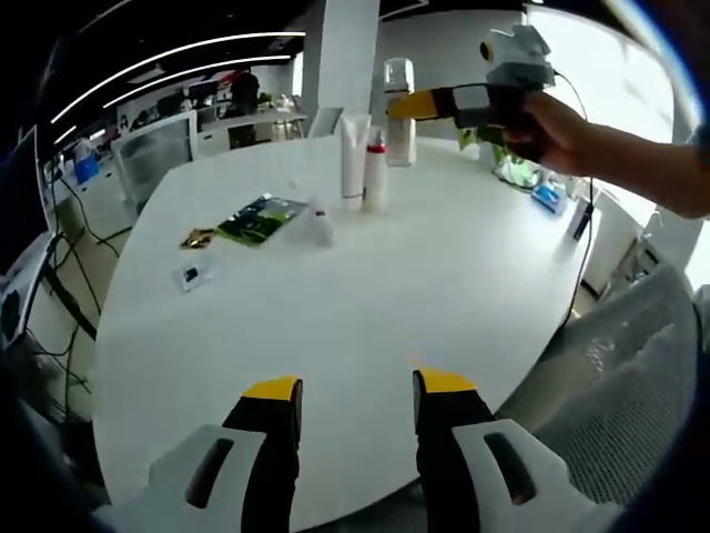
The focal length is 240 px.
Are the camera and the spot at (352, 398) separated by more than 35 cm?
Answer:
No.
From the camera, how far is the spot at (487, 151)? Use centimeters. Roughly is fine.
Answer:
That's 86 cm.
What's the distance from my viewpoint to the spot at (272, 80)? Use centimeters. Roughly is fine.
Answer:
That's 392 cm.
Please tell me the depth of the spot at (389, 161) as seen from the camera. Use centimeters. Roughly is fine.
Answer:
Roughly 22 cm from the viewpoint.
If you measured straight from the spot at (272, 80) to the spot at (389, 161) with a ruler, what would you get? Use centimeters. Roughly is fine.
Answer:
roughly 596 cm
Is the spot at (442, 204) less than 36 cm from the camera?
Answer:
No.
